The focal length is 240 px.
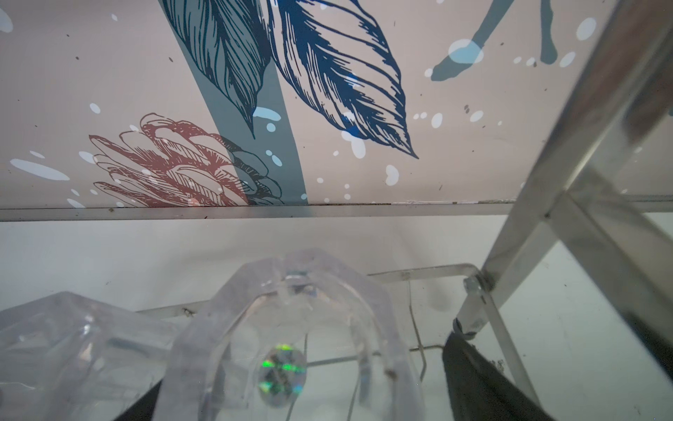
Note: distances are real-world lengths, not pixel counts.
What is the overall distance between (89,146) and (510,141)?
0.498 metres

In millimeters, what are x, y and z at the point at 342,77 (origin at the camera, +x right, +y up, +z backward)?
(7, 115, -223)

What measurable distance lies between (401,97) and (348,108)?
2.12 inches

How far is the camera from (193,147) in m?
0.287

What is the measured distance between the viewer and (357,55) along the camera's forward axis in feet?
0.690

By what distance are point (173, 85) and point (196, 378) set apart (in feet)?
0.858

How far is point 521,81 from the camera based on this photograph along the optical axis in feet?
0.705

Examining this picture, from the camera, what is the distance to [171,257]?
0.906 feet

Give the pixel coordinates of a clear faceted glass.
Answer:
(291, 287)

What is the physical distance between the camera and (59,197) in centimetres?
35.9

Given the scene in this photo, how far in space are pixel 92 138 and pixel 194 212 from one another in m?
0.136

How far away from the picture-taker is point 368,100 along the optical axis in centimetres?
23.7

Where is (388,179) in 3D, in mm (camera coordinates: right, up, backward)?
(68, 32, -299)

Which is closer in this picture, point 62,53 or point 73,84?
point 62,53

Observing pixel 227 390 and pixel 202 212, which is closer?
pixel 227 390

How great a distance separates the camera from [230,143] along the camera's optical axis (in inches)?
11.02

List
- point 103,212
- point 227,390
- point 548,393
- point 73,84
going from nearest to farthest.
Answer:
point 227,390 → point 548,393 → point 73,84 → point 103,212

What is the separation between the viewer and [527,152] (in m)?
0.263
